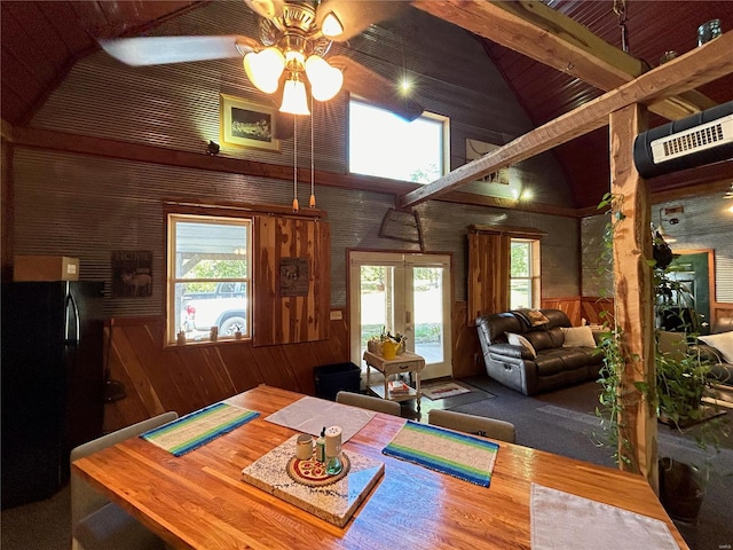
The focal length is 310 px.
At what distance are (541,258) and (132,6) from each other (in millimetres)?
6391

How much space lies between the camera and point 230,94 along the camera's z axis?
365cm

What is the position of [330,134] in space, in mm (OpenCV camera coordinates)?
(-478, -1859, 4141)

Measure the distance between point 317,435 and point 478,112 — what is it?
5.52 m

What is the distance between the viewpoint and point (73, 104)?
9.61 ft

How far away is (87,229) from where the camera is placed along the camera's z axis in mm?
2959

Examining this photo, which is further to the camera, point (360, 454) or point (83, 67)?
point (83, 67)

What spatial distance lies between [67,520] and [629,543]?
3.03 metres

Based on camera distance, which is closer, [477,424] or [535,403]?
[477,424]

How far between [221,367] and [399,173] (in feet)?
11.5

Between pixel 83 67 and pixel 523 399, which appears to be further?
pixel 523 399

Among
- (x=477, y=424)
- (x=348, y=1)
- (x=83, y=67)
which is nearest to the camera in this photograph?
(x=348, y=1)

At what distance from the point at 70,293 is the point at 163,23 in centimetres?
284

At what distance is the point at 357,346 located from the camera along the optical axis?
4.26m

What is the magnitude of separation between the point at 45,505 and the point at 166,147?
3139 millimetres

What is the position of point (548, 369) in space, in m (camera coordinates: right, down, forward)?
(2.42, 1.26, 4.16)

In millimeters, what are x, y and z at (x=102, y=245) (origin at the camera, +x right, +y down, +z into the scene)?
(-2546, -282, 3014)

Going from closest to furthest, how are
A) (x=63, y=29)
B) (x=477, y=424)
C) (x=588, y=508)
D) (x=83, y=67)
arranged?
(x=588, y=508), (x=477, y=424), (x=63, y=29), (x=83, y=67)

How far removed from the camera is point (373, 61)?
14.5 feet

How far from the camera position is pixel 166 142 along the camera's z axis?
3293 millimetres

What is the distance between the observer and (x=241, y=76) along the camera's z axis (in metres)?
3.71

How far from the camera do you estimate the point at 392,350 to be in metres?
3.59

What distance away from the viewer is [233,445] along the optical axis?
1504mm
